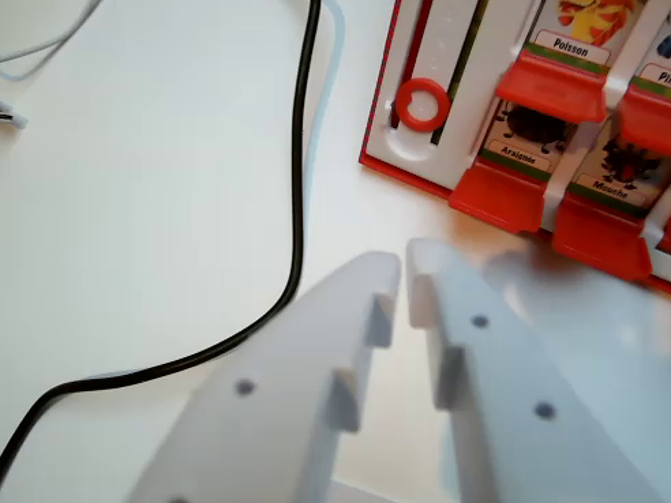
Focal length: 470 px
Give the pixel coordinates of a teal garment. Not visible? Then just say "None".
None

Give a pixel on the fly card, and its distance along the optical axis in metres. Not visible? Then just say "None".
x=626, y=165, 0.145 metres

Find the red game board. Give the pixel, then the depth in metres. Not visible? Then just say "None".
x=394, y=102, 0.165 metres

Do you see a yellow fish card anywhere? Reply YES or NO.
YES

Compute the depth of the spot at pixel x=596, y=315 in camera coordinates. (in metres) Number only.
0.166

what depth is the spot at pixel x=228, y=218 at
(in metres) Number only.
0.201

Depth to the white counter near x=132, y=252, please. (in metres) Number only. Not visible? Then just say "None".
0.209

